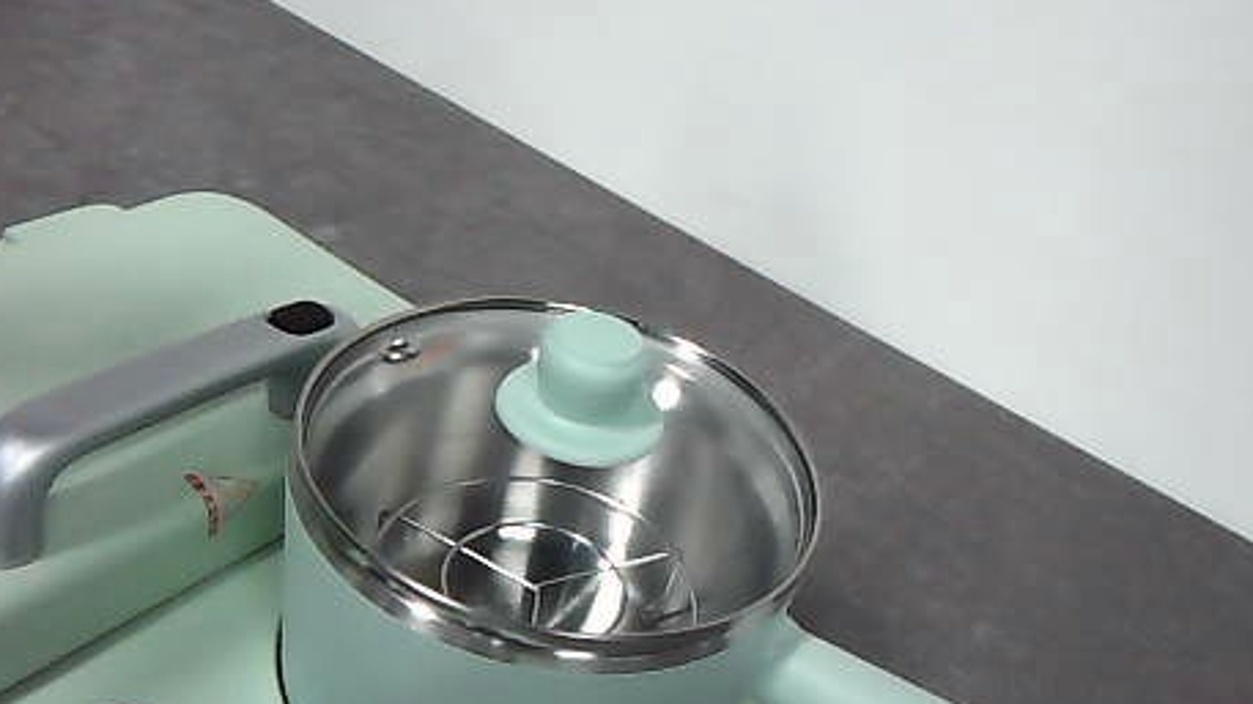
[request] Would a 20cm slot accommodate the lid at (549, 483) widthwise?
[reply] yep
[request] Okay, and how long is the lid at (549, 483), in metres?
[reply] 0.151m
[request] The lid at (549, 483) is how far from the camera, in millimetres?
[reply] 426mm
